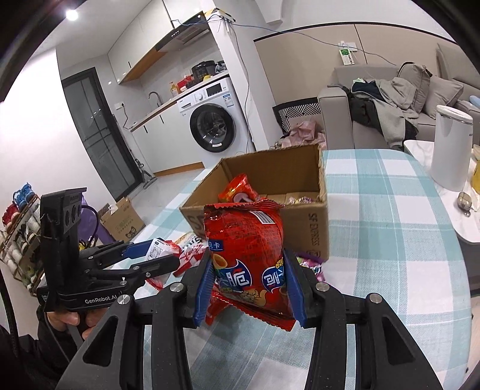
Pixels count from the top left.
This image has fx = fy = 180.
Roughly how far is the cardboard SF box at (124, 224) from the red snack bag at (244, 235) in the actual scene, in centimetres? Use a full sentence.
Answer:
A string stretched from the cardboard SF box at (124, 224) to the red snack bag at (244, 235) would measure 150.5 centimetres.
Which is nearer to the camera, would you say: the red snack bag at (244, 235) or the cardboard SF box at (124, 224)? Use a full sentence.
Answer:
Comparing the red snack bag at (244, 235) with the cardboard SF box at (124, 224), the nearer to the camera is the red snack bag.
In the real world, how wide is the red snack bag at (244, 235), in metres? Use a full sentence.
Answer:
The real width of the red snack bag at (244, 235) is roughly 0.042 metres.
